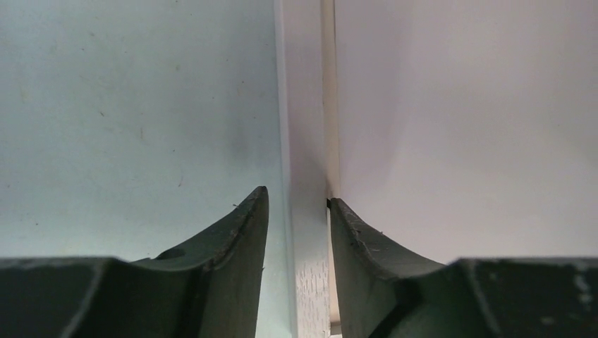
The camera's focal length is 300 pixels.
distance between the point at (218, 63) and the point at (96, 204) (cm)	9.5
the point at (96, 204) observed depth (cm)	15.2
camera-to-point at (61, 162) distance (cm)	14.6
